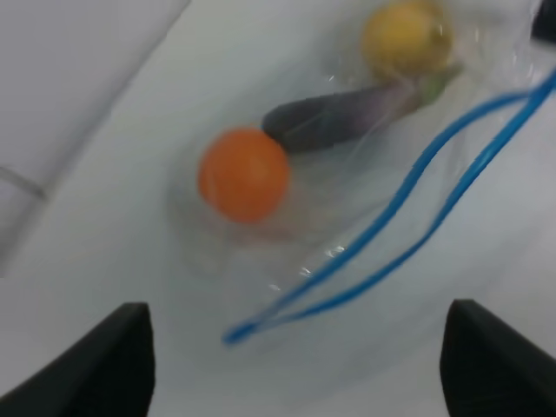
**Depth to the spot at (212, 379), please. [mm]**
420 millimetres

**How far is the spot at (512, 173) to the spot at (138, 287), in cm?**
33.2 centimetres

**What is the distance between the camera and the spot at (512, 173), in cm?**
39.6 centimetres

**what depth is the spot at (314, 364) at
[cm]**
39.6 centimetres

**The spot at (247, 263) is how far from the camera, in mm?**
447 millimetres

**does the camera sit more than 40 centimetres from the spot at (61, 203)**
yes

